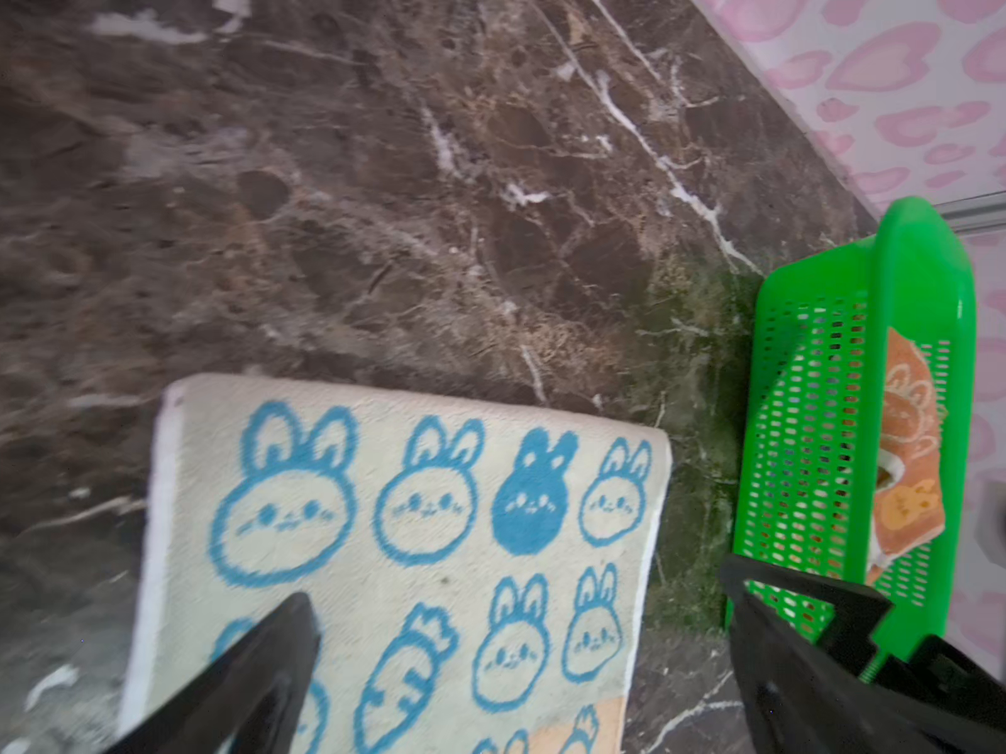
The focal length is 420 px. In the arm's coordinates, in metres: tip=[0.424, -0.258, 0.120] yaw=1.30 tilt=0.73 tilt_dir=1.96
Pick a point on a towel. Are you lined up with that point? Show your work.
Towel: at (460, 524)
Spot straight below the gripper: (372, 496)
Offset right in the picture ≈ 0.041 m
Offset up in the picture ≈ -0.021 m
Picture right, in the arm's axes = (cos(yaw), sin(yaw)) = (cos(1.30), sin(1.30)) = (0.267, 0.964)
Picture up, in the arm's axes = (-sin(yaw), cos(yaw)) = (-0.964, 0.267)
Move = offset right * picture right + offset up * picture up = 0.041 * (0.267, 0.964) + (-0.021) * (-0.964, 0.267) = (0.031, 0.034) m
Goal = tip + move = (0.424, -0.258) + (0.031, 0.034) = (0.455, -0.224) m
Length of the move = sqrt(0.031^2 + 0.034^2) = 0.046 m
Lined up (within 0.02 m)? 0.046 >= 0.02, so no
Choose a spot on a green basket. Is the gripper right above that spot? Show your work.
Green basket: at (829, 372)
Spot straight below the gripper: (372, 496)
Offset right in the picture ≈ 0.292 m
Offset up in the picture ≈ 0.044 m
Picture right, in the arm's axes = (cos(yaw), sin(yaw)) = (cos(1.30), sin(1.30)) = (0.267, 0.964)
Picture up, in the arm's axes = (-sin(yaw), cos(yaw)) = (-0.964, 0.267)
Move = offset right * picture right + offset up * picture up = 0.292 * (0.267, 0.964) + 0.044 * (-0.964, 0.267) = (0.036, 0.293) m
Goal = tip + move = (0.424, -0.258) + (0.036, 0.293) = (0.460, 0.035) m
Length of the move = sqrt(0.036^2 + 0.293^2) = 0.295 m
Lined up (within 0.02 m)? 0.295 >= 0.02, so no
